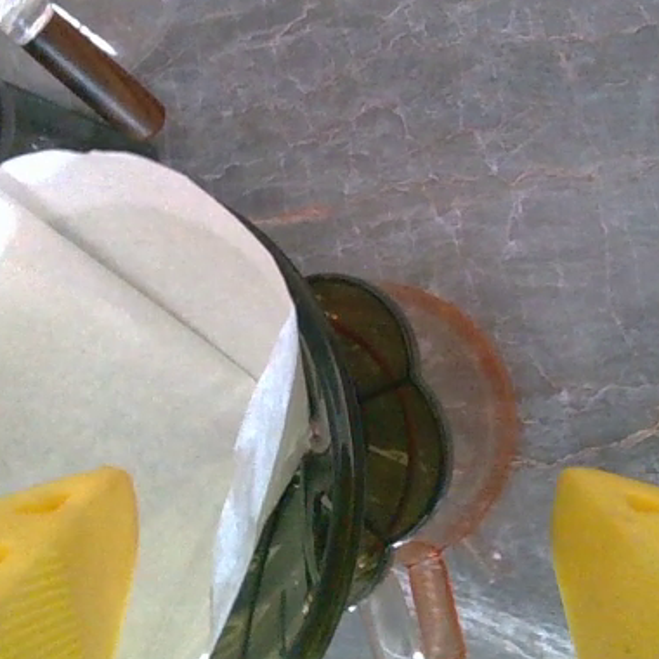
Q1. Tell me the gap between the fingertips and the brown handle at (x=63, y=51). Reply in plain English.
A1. About 23.1 centimetres.

